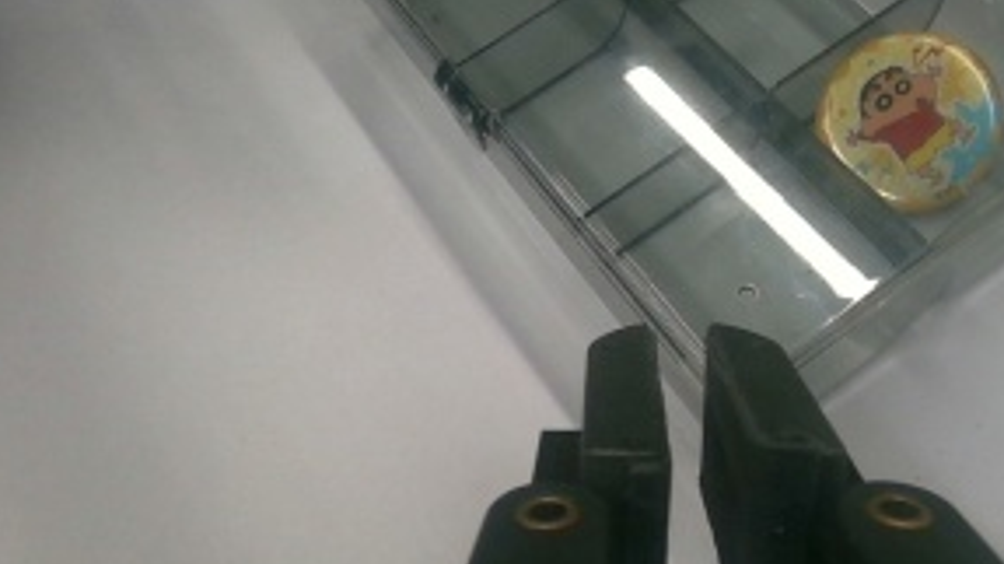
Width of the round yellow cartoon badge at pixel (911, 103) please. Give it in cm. 4.2 centimetres
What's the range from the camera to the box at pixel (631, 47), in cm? 22.1 centimetres
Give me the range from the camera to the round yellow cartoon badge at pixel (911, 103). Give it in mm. 179 millimetres
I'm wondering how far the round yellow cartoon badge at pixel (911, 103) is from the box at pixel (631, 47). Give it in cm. 8.2 centimetres
